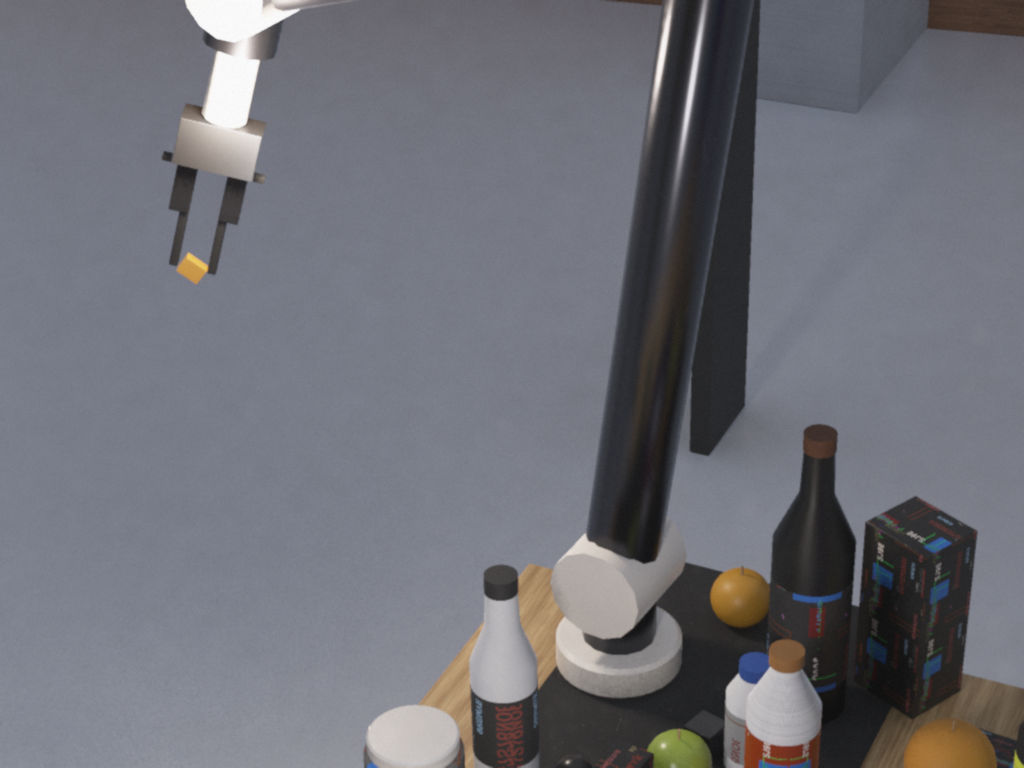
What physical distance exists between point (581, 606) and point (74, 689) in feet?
4.123

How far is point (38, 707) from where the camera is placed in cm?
299.9

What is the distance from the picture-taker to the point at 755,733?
71.13 inches

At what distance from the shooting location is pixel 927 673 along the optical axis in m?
1.983

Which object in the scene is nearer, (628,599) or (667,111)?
(667,111)

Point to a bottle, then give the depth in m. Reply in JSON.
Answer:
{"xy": [503, 680], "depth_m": 1.841}

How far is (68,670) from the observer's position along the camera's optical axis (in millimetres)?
3070

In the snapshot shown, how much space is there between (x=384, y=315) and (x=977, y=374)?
1.093 m

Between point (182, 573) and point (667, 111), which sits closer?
point (667, 111)

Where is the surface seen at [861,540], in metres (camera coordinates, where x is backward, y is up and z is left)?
(-3.309, -0.244, -0.545)

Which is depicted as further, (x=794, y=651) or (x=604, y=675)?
(x=604, y=675)

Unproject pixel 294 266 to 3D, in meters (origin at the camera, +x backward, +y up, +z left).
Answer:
(-4.163, 0.231, 0.427)

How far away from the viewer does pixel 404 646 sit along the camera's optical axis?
10.176 ft

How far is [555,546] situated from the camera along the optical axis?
3314 mm

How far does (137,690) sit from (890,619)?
4.572 ft

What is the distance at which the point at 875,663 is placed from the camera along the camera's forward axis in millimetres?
2014

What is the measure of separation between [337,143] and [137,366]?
1.017 metres

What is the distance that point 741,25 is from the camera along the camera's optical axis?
1.686 m
